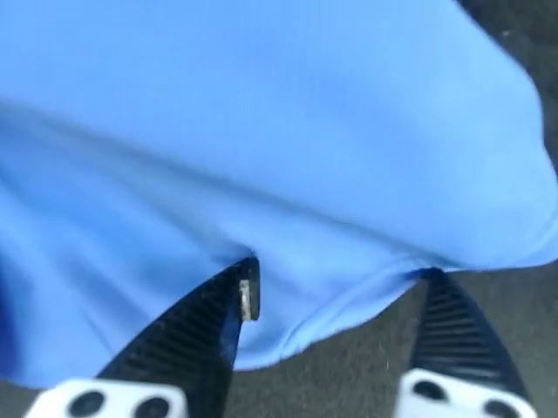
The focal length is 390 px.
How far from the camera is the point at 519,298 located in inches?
5.38

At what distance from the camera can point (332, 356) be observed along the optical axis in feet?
0.516

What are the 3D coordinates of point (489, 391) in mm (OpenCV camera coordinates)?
(42, 37, 77)

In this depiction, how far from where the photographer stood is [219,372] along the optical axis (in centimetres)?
9.1

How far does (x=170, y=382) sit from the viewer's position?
0.266 feet

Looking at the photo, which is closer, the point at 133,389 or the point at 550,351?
the point at 133,389

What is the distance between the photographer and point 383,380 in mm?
160

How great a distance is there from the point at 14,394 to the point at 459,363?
0.194 meters

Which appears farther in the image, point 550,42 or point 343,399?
point 343,399

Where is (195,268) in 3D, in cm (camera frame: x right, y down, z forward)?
(-2.7, 2.3, 13.6)

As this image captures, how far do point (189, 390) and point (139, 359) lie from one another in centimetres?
1.4

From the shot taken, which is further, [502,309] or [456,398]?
[502,309]

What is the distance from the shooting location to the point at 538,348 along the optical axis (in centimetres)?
14.7

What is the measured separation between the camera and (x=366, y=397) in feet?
0.547

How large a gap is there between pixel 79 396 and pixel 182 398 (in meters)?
0.019

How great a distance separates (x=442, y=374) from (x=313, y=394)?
100 mm

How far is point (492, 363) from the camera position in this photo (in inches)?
3.29
